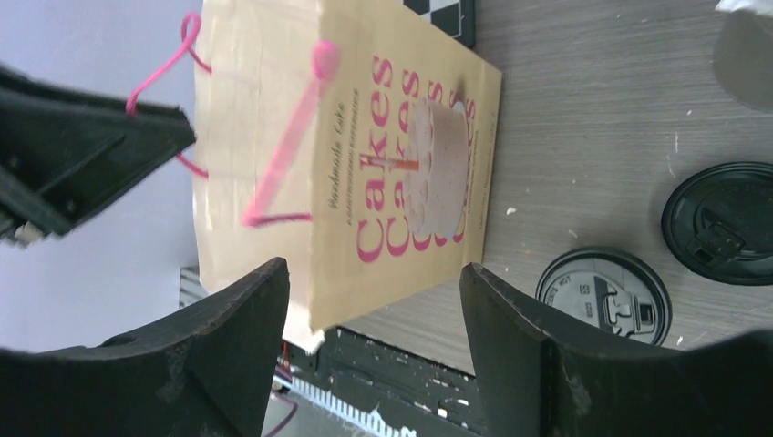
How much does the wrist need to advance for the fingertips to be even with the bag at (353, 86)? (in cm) around 13.1 cm
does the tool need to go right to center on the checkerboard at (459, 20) yes
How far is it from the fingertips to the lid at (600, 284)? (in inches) around 8.2 in
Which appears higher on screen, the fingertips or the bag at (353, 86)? the bag at (353, 86)
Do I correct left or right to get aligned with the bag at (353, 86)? left
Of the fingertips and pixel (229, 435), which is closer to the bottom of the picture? pixel (229, 435)
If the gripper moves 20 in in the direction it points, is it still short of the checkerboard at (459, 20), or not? no
